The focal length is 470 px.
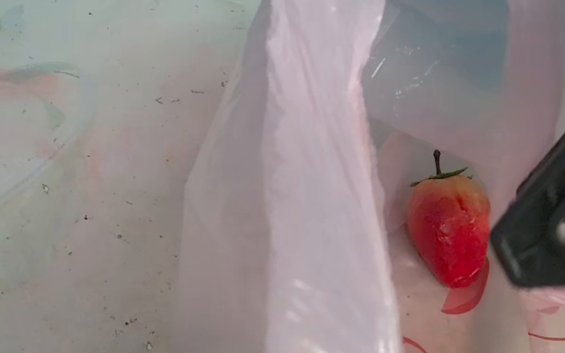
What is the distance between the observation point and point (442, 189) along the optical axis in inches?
11.56

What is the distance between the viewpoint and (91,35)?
46.0 centimetres

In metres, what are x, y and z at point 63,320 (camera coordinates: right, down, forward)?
(-0.135, 0.086, 0.304)

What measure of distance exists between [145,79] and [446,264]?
28.6 centimetres

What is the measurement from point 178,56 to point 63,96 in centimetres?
9.5

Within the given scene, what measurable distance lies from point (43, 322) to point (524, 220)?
30.4 centimetres

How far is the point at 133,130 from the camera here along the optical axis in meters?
0.401

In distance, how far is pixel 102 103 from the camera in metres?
0.415

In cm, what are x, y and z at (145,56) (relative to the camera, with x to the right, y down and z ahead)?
(-11.1, -8.6, 45.0)

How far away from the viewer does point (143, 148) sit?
39.0 cm

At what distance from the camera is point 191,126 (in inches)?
15.98

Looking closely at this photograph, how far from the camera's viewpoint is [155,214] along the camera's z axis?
0.354 meters

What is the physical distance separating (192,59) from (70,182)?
14.7 cm

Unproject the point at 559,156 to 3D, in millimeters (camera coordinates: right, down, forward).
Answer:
(46, -3, 75)

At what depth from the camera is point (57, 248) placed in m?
0.335

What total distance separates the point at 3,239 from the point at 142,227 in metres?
0.086

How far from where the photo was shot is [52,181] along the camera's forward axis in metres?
0.368
